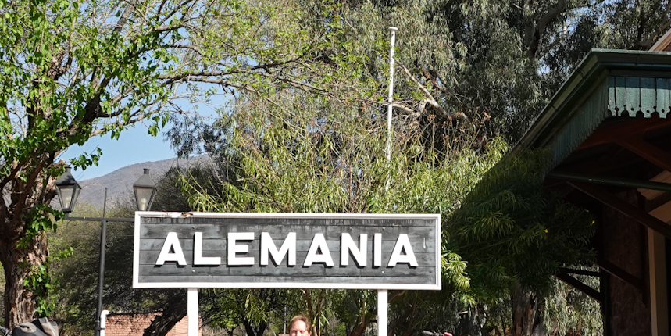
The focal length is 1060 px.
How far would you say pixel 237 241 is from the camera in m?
7.79

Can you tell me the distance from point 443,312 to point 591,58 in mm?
11500

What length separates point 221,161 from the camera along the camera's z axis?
1016 inches

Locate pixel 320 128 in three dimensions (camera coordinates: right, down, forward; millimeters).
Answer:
(-190, -505, 13844)

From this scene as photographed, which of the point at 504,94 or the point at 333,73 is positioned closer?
the point at 333,73

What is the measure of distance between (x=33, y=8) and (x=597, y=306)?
17.8 m

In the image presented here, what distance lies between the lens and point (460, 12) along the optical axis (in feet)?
81.8

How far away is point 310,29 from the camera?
13.1 m

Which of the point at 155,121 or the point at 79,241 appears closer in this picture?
the point at 155,121

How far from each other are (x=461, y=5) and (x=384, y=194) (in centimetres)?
1454

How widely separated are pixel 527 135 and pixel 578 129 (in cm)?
248

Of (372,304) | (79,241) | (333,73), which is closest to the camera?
(372,304)

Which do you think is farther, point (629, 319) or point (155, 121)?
point (629, 319)

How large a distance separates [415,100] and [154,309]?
637 inches

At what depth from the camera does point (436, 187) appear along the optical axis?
11019 millimetres

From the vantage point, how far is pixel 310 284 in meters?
7.66

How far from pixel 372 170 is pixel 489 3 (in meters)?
13.8

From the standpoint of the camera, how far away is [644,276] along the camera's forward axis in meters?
14.8

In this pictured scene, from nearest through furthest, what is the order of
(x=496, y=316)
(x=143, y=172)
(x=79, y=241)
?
1. (x=143, y=172)
2. (x=496, y=316)
3. (x=79, y=241)

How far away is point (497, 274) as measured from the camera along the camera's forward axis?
1064cm

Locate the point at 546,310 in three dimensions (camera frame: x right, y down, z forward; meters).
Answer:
(4.68, 3.16, 23.23)

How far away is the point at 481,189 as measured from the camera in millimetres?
11290

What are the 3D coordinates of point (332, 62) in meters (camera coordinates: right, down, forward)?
(-0.04, -1.41, 14.42)
